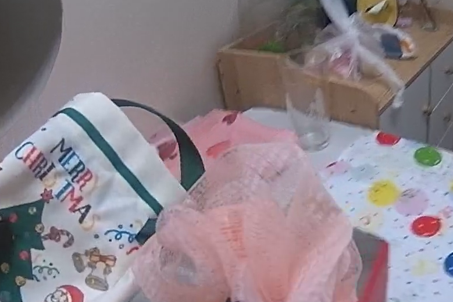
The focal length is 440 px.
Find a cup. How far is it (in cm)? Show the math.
Pixel: (304, 81)
Edge pixels: (285, 102), (326, 100)
Size in pixels = √((326 − 285)² + (102 − 100)²) = 41 px
True size ≈ 6.6 cm
Depth = focal length × true size / size in pixels = 440 × 6.6 / 41 = 70.8 cm
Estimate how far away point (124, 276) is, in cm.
25.6
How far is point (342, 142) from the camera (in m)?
0.69
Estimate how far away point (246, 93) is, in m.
0.85
